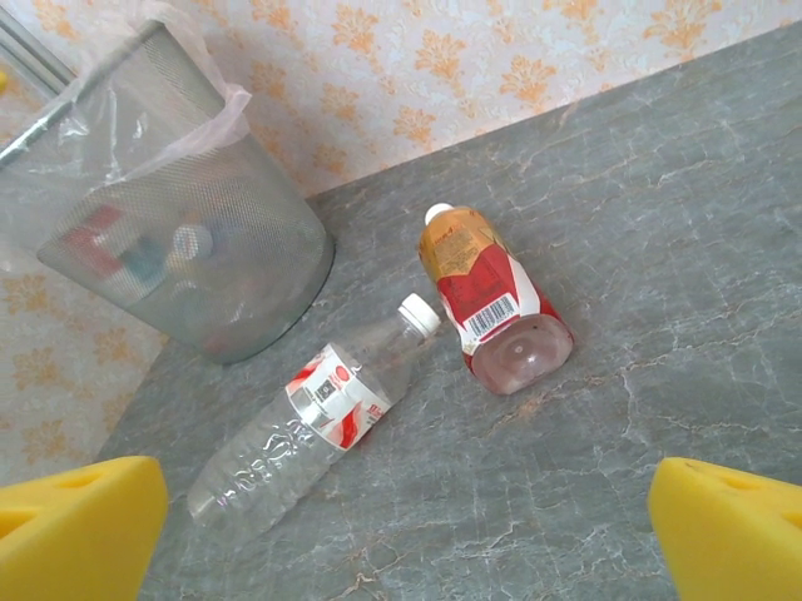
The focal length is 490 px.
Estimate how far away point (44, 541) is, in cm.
6.5
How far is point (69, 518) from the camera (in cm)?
6.9
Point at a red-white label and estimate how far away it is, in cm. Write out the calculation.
Pixel: (332, 401)
Endpoints: (303, 369), (365, 431)
Apparent size = √((365 − 303)² + (431 − 369)²) = 88 px
Physical size ≈ 6.4 cm
Depth = focal length × physical size / apparent size = 490 × 6.4 / 88 = 35.6 cm
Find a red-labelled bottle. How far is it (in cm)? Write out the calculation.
Pixel: (516, 338)
Endpoints: (450, 319), (522, 268)
Apparent size = √((522 − 450)² + (319 − 268)²) = 88 px
Physical size ≈ 5.6 cm
Depth = focal length × physical size / apparent size = 490 × 5.6 / 88 = 31.2 cm
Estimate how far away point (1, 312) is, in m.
0.594
